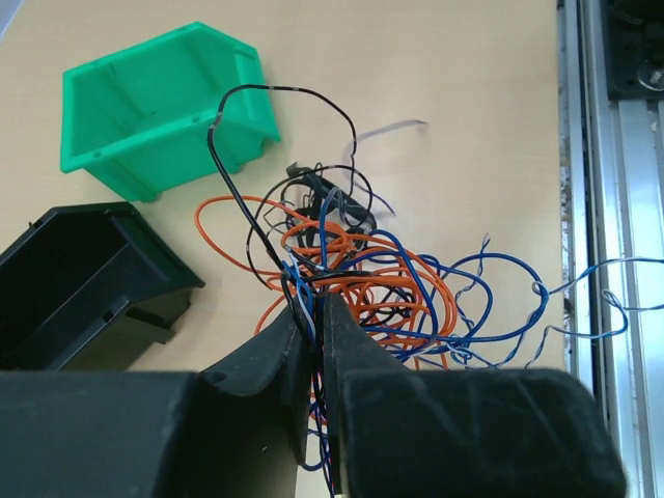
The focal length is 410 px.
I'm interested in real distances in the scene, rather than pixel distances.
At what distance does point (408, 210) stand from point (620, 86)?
21.6 centimetres

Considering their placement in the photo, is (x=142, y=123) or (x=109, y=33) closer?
(x=142, y=123)

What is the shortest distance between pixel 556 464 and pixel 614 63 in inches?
17.53

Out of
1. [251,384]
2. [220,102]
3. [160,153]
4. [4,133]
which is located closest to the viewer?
[251,384]

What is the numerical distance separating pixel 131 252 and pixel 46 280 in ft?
0.23

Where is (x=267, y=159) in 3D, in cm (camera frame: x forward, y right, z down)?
(39.7, -6.6, -9.4)

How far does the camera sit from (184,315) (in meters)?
0.35

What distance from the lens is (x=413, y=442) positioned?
0.105 feet

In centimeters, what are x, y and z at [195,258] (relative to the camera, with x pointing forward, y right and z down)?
(37.1, -12.8, 0.4)

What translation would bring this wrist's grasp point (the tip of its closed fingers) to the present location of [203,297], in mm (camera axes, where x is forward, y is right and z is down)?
(206, -109, 21)

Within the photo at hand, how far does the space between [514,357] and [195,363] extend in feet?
0.82

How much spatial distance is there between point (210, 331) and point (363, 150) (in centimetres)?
21.3

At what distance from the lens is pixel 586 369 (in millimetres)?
287

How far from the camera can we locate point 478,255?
0.32m

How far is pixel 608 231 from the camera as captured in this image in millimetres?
315

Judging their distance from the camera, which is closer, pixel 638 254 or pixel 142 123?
pixel 638 254

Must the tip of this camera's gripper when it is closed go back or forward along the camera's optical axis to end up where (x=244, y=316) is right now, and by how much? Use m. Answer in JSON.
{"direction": "forward", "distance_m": 0.193}

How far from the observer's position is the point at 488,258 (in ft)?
1.06

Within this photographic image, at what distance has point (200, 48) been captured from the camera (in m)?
0.39

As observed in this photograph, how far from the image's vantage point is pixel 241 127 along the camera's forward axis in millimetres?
343

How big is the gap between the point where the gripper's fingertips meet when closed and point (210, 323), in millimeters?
225

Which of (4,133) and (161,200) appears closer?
(161,200)

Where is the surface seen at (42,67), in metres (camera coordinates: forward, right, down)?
(0.515, -0.376, -0.240)

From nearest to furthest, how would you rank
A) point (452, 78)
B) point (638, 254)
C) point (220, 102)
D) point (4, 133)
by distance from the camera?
point (638, 254) → point (452, 78) → point (220, 102) → point (4, 133)

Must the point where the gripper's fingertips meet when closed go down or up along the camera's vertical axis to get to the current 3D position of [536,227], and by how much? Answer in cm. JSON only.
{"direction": "up", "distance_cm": 3.8}

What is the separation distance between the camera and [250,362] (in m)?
0.08

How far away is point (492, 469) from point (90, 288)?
0.42m
